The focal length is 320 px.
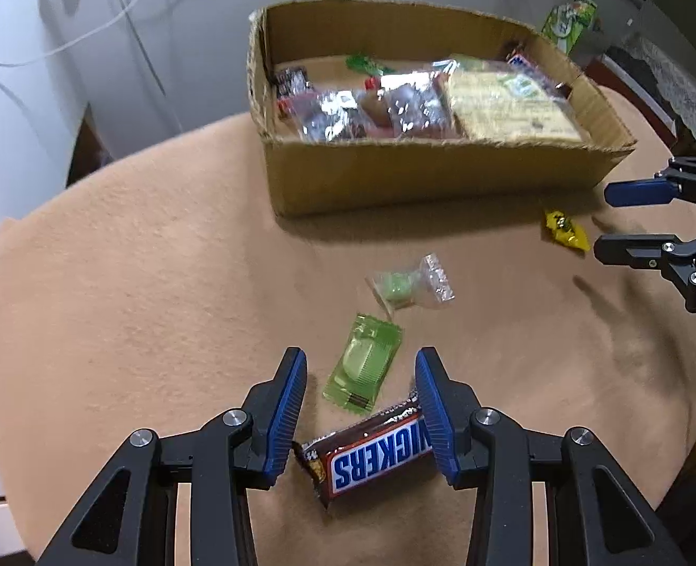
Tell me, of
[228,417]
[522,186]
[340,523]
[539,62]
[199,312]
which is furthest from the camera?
[539,62]

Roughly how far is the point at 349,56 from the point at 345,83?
42 millimetres

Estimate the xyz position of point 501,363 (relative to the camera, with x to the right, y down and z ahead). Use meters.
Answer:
(0.080, 0.043, 0.151)

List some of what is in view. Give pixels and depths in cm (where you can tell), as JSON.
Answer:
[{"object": "box", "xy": [420, 181], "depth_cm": 15.1}, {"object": "green carton", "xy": [570, 22]}, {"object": "flat green packet", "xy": [365, 362], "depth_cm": 14.5}, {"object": "tan cloth", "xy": [131, 291], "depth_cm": 15.0}]

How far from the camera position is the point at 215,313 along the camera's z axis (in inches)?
5.92

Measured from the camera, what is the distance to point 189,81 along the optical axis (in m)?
0.473

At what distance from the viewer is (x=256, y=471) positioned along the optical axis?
0.066 m

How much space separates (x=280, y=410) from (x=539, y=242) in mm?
181

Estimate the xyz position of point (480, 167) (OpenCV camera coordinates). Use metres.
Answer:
(0.066, -0.057, 0.144)

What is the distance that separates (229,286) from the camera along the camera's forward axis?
6.13 inches

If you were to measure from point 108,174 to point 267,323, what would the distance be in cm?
16.6

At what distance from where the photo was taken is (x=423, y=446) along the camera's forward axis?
0.120m

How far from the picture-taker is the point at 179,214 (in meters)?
0.168

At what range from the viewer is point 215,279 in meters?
0.156

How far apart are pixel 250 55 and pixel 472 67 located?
0.152m

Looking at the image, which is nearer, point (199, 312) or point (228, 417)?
point (228, 417)

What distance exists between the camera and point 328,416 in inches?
5.41

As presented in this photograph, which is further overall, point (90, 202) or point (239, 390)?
point (90, 202)
